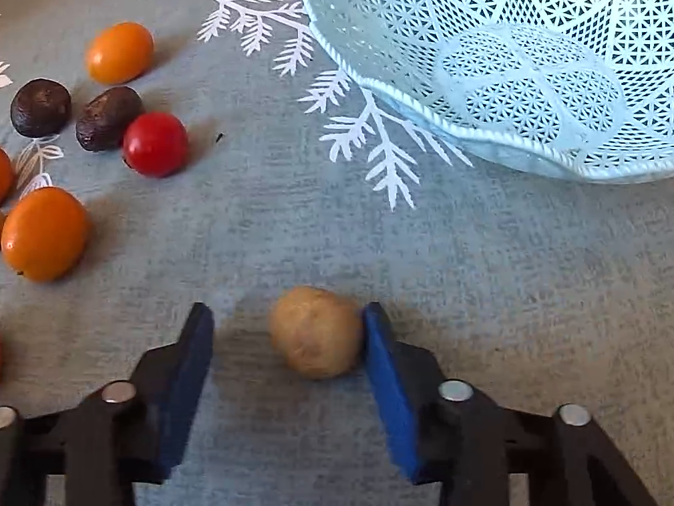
If a torch held at the camera lights two identical objects, which ends up lit more strongly, the red tomato at (155, 140) or the small brown fruit at (315, 327)? Format: JSON
=> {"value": "the small brown fruit"}
If the red tomato at (155, 140) were nudged away from the picture's centre line, which way would it travel, left or right? Format: JSON
=> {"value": "left"}
Ignoring the half of the frame that the red tomato at (155, 140) is missing from, which half remains to look at, right or left? Format: JSON
=> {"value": "left"}
Towing the red tomato at (155, 140) and the small brown fruit at (315, 327) away from the lens together, is the red tomato at (155, 140) the trailing one? Format: JSON
=> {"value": "no"}
